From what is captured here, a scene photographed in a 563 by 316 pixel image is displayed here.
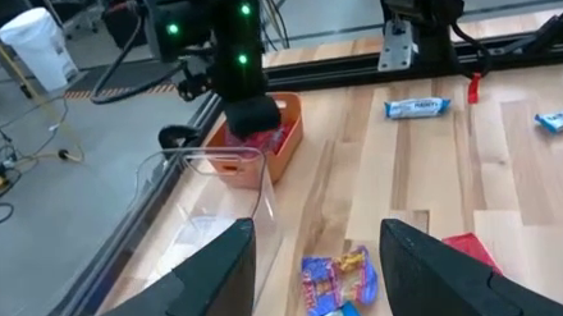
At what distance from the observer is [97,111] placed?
10.630ft

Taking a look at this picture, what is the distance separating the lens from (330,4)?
3.484 m

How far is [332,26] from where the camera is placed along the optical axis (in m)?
3.127

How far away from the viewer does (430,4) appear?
1.900 feet

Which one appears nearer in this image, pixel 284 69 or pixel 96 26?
pixel 284 69

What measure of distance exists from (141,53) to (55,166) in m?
1.666

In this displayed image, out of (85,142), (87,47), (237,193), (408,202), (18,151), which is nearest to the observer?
(408,202)

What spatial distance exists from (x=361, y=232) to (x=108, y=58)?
4277mm

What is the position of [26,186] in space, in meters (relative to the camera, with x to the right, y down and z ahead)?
(-1.630, 0.180, 2.626)

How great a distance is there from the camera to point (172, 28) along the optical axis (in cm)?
42.9

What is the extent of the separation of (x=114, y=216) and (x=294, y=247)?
1878 mm

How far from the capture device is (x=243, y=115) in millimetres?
471

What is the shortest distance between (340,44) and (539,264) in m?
0.561

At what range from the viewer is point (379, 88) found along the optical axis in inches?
26.37

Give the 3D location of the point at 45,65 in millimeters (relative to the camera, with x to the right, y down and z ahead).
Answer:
(-2151, -839, 3762)

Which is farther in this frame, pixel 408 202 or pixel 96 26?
pixel 96 26

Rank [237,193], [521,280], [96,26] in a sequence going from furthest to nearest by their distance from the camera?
[96,26] → [237,193] → [521,280]

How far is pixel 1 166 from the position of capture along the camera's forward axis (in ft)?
9.341

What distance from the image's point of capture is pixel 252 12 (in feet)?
1.510

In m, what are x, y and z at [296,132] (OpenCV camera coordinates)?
(0.021, -0.036, 0.591)

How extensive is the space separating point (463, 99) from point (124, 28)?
4040mm

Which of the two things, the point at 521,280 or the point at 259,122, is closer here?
the point at 521,280

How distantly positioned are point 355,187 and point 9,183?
9.563 feet
